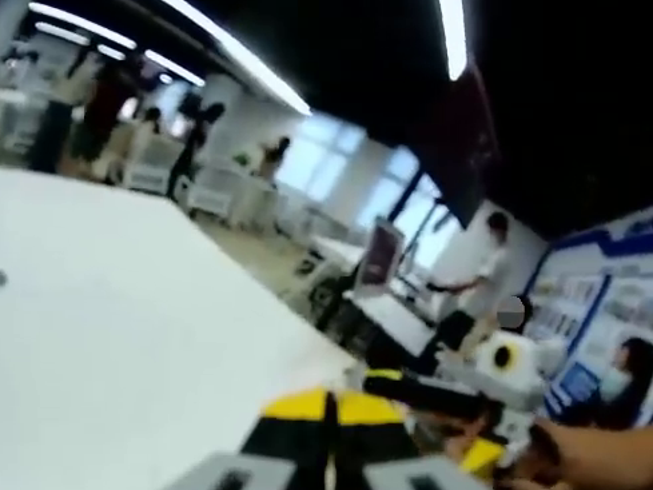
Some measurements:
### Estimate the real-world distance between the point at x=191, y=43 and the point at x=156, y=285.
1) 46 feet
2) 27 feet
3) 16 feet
3

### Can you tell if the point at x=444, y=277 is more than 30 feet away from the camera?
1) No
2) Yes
1

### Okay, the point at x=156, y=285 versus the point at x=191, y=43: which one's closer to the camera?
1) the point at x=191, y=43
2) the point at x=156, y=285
2

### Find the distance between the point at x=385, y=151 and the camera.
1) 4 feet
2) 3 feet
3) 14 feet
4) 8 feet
3

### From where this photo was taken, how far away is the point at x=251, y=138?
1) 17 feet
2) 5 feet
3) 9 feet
1

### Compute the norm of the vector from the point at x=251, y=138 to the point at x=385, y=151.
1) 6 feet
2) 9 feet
2

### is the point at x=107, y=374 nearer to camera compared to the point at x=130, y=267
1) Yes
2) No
1

